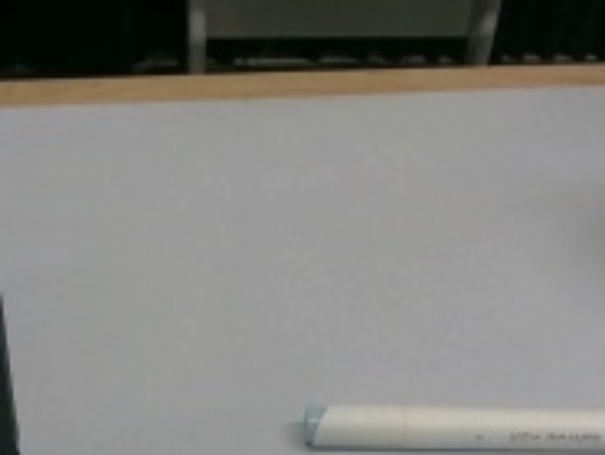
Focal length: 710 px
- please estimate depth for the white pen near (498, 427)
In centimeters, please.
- approx. 21.1 cm
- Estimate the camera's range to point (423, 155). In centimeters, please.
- approx. 39.3 cm
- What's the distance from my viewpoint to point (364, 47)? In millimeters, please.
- approx. 2287 mm
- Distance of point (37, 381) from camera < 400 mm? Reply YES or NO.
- YES
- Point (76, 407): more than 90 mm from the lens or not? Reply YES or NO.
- YES
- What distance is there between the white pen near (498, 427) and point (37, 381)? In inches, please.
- approx. 5.8 in
